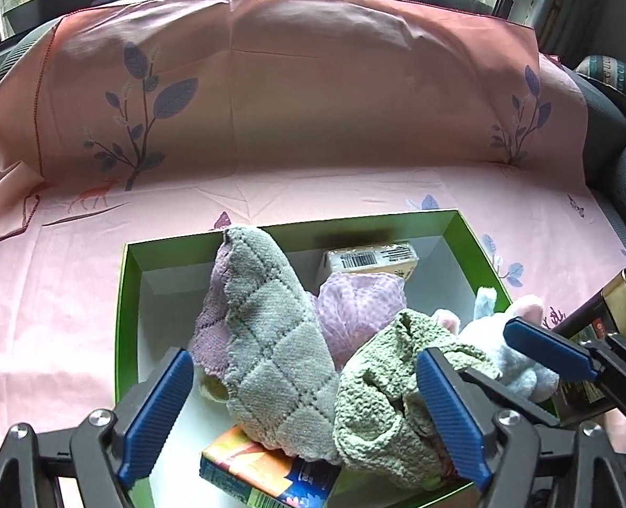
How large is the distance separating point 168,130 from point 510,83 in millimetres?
528

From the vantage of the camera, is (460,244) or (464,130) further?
(464,130)

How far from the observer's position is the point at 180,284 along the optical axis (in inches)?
9.85

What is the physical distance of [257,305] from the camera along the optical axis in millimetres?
180

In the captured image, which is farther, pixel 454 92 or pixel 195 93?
pixel 454 92

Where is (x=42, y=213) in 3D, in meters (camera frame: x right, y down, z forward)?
(-0.328, -0.053, 0.288)

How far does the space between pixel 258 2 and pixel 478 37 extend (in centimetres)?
34.8

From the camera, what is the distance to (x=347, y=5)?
1.151 ft

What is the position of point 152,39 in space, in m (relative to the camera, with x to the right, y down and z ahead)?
(-0.190, -0.261, 0.289)

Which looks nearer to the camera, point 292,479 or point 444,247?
point 292,479

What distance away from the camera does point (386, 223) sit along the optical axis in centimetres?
25.6

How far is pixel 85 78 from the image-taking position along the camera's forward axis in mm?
280

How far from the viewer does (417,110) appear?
1.356 ft

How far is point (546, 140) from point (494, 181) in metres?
0.197

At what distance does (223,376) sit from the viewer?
0.603 ft

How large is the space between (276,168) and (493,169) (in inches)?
13.97

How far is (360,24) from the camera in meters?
0.350
